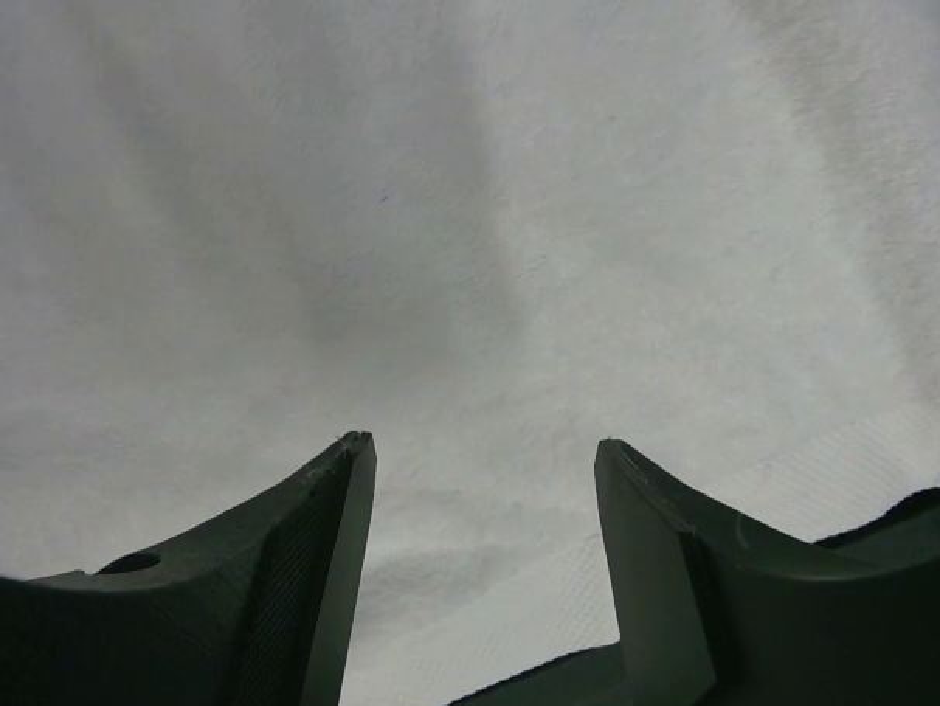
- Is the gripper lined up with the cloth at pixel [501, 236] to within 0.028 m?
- yes
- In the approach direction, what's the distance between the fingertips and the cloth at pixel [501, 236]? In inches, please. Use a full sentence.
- Moving straight along its axis, the tool tip reaches the level of the cloth at pixel [501, 236] after 2.6 in.
